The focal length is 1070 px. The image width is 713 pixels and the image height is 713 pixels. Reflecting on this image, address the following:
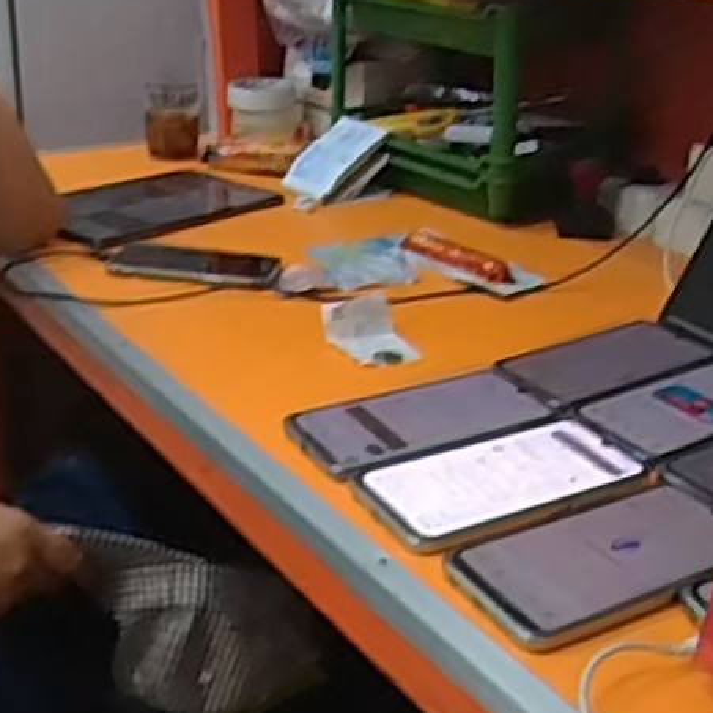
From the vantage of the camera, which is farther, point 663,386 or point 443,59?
point 443,59

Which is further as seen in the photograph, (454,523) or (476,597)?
(454,523)

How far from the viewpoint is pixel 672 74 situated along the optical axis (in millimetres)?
1027

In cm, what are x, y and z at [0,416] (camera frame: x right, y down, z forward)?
(-44.4, 7.4, 135.9)

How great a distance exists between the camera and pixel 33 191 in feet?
3.157

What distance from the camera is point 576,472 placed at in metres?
0.639

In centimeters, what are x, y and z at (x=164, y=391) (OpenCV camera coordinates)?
(-12.8, 2.3, 72.3)

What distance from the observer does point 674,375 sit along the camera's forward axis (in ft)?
2.521

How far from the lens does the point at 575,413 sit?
2.323ft

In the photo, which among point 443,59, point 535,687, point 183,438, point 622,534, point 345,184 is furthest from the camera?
point 443,59

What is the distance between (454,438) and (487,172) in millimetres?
482

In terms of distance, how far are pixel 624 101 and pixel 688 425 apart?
0.512m

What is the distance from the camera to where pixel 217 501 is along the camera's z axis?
68.5cm

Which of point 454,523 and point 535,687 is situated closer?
point 535,687

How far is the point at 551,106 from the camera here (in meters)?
1.224

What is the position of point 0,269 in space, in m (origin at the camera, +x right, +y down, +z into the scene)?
(-0.314, -0.077, 0.955)

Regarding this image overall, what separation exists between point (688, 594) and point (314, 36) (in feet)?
3.053

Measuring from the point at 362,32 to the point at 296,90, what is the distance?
7.62 inches

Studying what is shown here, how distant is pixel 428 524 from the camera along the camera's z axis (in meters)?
0.582

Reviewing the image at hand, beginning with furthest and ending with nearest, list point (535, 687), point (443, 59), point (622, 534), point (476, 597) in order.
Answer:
point (443, 59) → point (622, 534) → point (476, 597) → point (535, 687)

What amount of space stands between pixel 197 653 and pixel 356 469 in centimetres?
25.1

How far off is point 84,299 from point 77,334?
51 millimetres

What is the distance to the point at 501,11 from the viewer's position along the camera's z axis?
1000 mm
